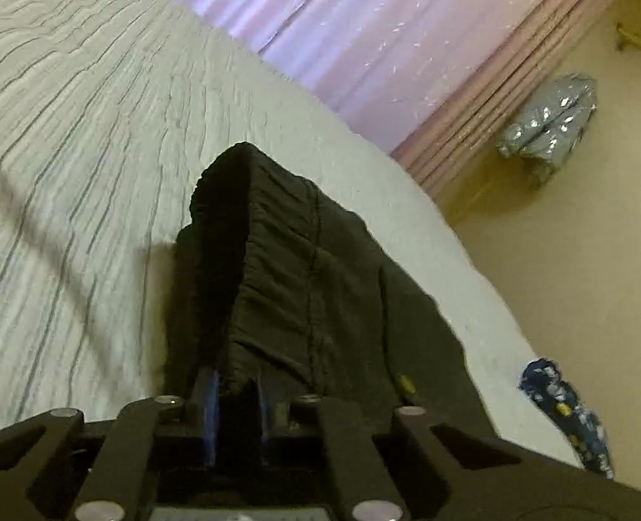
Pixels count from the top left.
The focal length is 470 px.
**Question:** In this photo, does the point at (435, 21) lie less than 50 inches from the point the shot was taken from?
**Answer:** no

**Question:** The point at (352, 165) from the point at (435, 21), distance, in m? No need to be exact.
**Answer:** 1.30 meters

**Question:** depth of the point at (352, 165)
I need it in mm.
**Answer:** 1056 millimeters

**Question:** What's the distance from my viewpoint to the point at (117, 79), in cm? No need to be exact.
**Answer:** 45 centimeters

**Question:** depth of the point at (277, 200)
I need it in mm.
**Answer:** 234 millimeters

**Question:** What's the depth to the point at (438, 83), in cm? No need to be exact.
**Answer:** 210 centimeters

